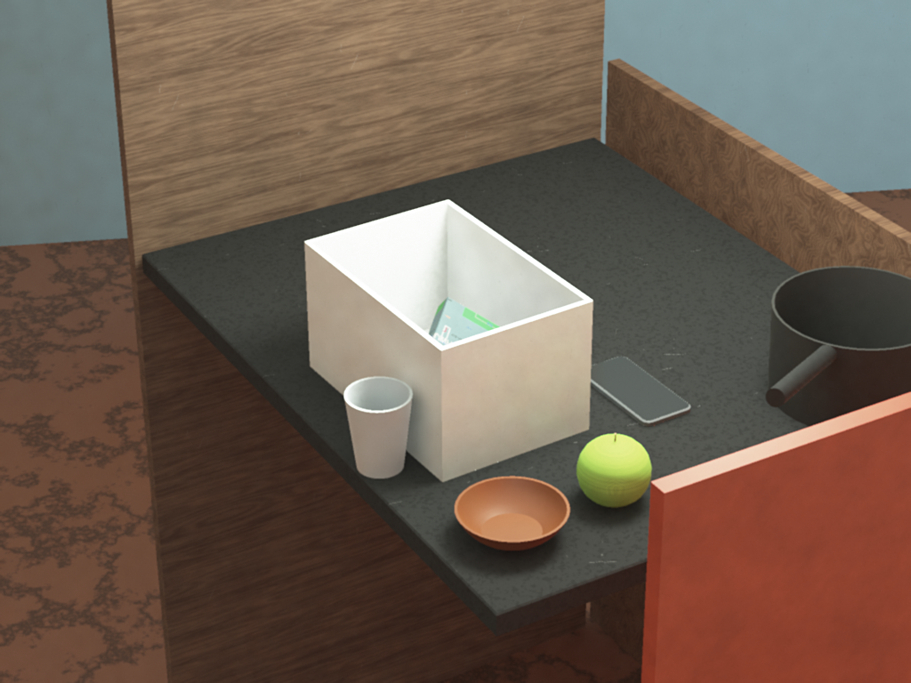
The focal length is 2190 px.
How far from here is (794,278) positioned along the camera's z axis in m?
2.598

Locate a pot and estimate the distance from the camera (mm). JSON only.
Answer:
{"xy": [842, 321], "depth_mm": 2652}

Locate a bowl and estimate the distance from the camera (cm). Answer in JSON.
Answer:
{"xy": [511, 512], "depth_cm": 236.9}

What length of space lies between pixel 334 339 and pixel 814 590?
0.772 metres

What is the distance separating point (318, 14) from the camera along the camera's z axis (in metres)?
2.878

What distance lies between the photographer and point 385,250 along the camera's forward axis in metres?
2.627

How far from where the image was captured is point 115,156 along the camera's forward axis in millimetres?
4802

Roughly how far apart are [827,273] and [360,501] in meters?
0.949

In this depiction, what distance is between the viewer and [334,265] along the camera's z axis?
251.1 cm

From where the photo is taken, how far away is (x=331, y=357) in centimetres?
258.9

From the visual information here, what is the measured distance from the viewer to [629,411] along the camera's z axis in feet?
8.343

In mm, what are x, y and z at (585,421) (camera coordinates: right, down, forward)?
(150, 91, 2513)

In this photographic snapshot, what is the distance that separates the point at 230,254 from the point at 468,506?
0.694m

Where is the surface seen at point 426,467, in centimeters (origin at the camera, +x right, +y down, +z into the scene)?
(-3.2, 14.1, 245.3)

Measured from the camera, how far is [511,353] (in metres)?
2.402

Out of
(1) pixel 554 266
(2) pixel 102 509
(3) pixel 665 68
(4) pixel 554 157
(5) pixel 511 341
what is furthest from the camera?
(3) pixel 665 68

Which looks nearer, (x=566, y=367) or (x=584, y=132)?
(x=566, y=367)

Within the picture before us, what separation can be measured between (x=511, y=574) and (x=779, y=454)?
46.7cm

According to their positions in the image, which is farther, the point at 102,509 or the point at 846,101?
the point at 846,101
